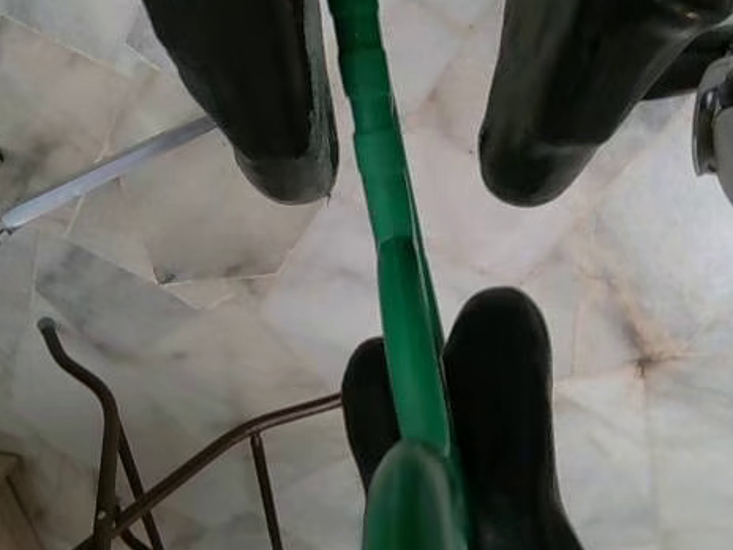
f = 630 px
**Is the spot at pixel (135, 310) more than 30 inches from where the picture was taken?**
Yes.

**What depth does the camera see the spot at pixel (15, 275) at?**
41.1 inches or so.

**Determine the distance from the spot at pixel (487, 225) to the spot at pixel (214, 340).**
19.0 inches

**What is the distance between the camera and the spot at pixel (35, 285)?**
I'd say 41.1 inches.

**Checking: how far is the spot at pixel (142, 294) from my camera right now?**
39.6 inches, roughly.

**Guess how far the spot at pixel (487, 225) is from the lens.**
32.7 inches or so.

**Estimate the real-world distance between the spot at pixel (135, 310) and the spot at pixel (142, 294).**
That's roughly 1.5 inches.

